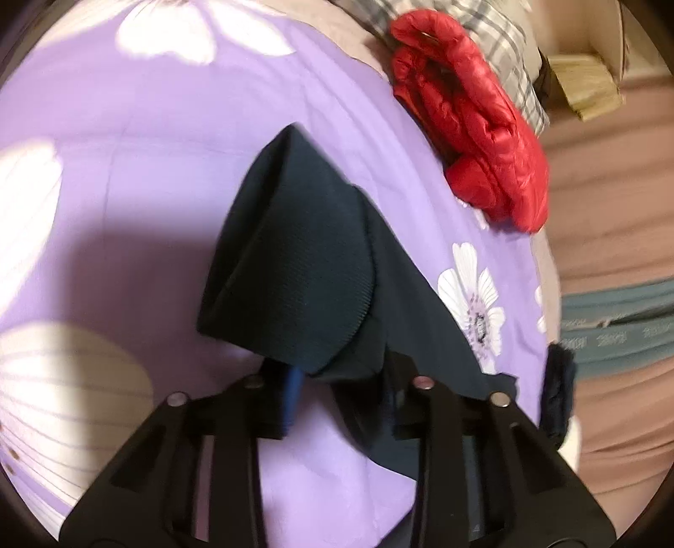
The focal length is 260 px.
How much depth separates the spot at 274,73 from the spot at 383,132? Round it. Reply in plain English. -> I'd say 9cm.
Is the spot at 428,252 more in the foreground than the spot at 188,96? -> No.
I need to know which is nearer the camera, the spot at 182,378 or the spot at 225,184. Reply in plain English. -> Closer: the spot at 182,378
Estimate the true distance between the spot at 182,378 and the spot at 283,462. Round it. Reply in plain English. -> I get 7cm.
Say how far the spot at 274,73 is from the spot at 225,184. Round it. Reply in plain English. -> The distance is about 11cm.
